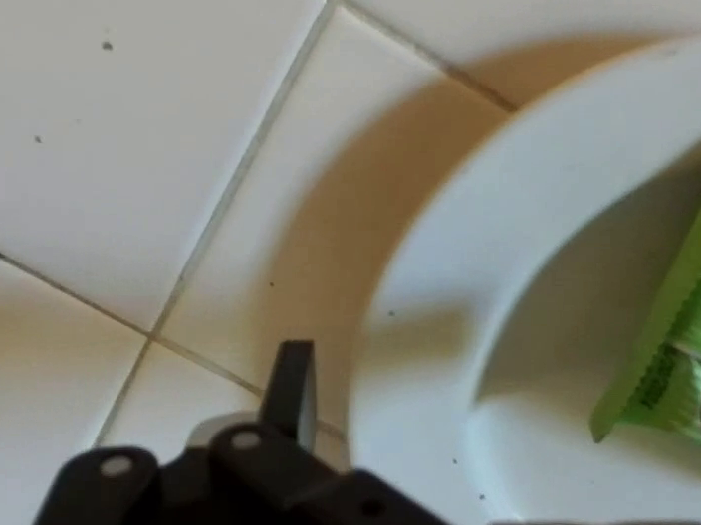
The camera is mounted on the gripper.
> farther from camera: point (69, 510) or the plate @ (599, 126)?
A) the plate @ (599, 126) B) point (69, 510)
A
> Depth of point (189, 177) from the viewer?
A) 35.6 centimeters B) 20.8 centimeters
B
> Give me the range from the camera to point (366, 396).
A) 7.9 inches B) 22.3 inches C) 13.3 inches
A
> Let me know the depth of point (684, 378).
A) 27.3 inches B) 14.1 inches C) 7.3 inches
C
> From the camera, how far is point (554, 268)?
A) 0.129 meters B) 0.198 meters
B
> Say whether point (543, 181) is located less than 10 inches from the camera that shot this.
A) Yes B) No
A
